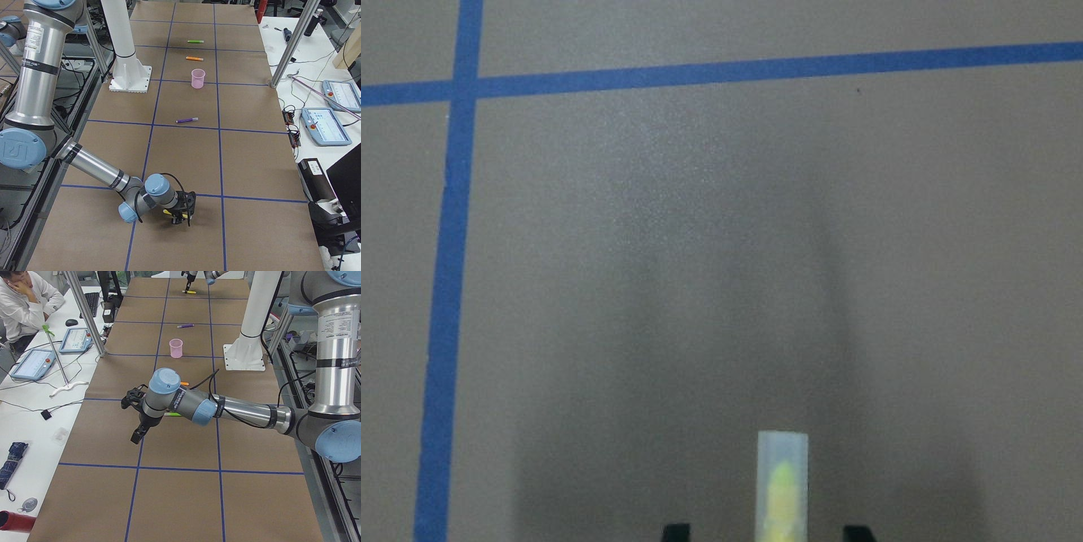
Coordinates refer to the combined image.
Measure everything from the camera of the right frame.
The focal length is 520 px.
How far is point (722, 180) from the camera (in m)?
0.205
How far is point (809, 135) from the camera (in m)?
0.212
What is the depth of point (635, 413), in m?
0.176
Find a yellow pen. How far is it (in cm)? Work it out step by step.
Location: (783, 479)
Edges: (757, 486), (807, 487)
Size in pixels = √((807 - 757)² + (487 - 486)²) = 50 px
Real size ≈ 1.6 cm
Distance = focal length × real size / size in pixels = 520 × 1.6 / 50 = 16.6 cm
